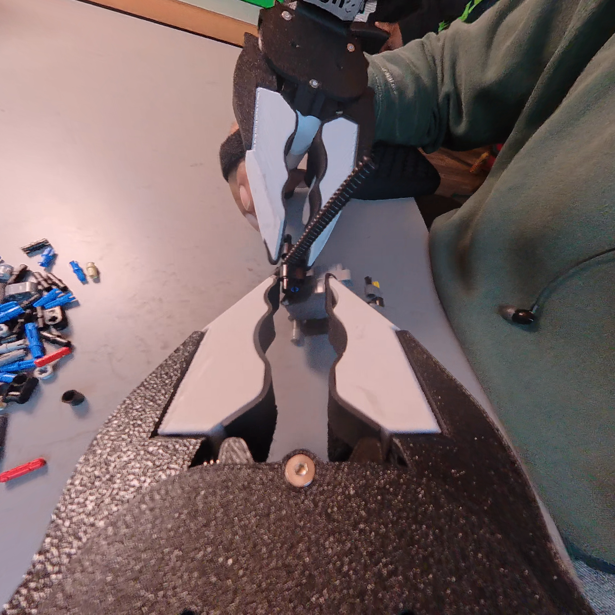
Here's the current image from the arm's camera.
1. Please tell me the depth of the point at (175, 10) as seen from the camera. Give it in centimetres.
I'd say 42.3cm.
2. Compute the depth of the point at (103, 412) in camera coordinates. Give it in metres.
Looks like 0.146m.
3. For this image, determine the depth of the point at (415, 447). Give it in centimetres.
6.0cm, roughly.
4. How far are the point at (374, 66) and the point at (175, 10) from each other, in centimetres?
I'd say 39.4cm.
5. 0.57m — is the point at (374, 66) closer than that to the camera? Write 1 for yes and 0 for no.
1
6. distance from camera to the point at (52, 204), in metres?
Approximately 0.208m.
